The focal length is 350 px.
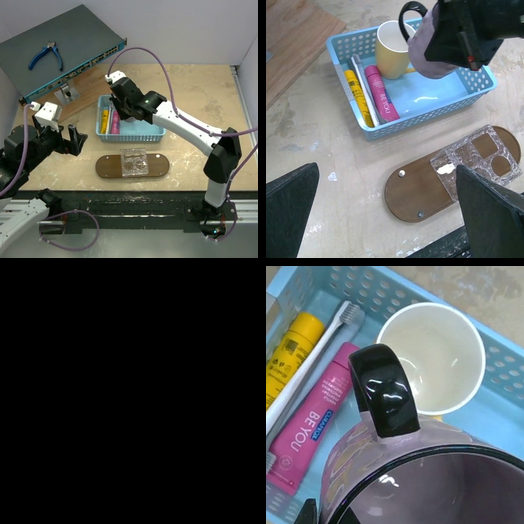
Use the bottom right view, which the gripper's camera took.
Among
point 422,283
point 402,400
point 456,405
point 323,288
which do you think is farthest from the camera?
point 422,283

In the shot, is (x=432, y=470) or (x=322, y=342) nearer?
(x=432, y=470)

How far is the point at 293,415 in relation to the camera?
316 mm

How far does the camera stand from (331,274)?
1.036 feet

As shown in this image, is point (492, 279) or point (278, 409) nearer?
point (278, 409)

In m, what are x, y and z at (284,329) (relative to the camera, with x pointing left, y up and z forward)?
(0.102, 0.060, 0.312)

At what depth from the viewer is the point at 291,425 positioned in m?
0.310

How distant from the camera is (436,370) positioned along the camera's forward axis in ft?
0.893

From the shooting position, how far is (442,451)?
0.107 meters

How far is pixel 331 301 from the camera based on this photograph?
0.349 m

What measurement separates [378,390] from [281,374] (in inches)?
8.40

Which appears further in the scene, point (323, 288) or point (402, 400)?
point (323, 288)

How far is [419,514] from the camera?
165 millimetres

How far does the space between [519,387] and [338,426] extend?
0.170 m

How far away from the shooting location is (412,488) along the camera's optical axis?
0.163 metres

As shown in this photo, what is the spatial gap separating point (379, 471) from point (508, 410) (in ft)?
0.970

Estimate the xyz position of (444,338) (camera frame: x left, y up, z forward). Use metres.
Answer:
(-0.035, 0.041, 0.270)

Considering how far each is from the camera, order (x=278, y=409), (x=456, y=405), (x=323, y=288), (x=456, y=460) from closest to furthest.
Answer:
(x=456, y=460)
(x=456, y=405)
(x=278, y=409)
(x=323, y=288)

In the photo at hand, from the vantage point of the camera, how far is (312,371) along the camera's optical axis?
318mm

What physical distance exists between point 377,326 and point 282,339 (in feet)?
0.315

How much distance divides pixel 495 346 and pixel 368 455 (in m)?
0.210

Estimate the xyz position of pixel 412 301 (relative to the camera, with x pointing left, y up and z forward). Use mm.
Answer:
(-13, 75, 294)

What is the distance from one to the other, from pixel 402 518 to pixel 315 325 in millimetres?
210
